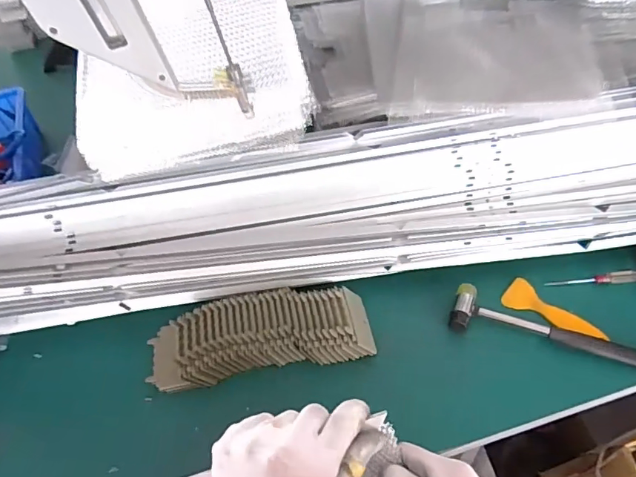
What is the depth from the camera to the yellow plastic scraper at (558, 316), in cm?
58.9
